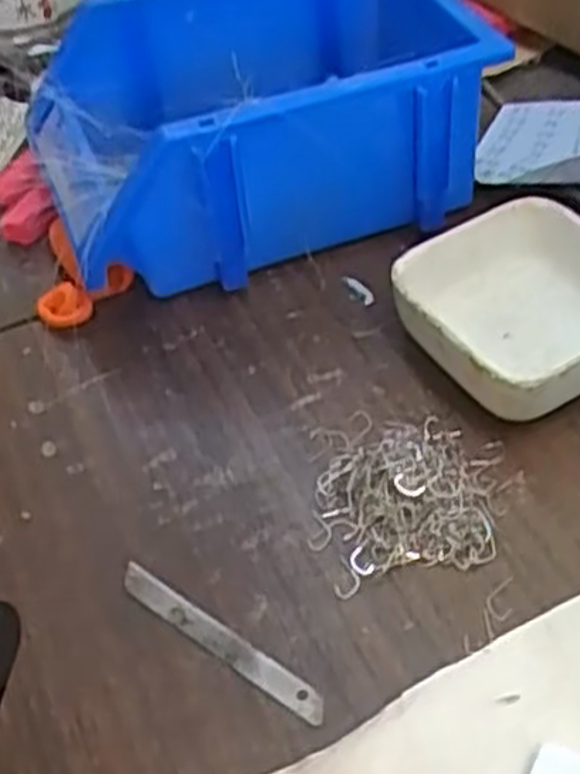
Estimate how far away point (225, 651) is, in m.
0.314
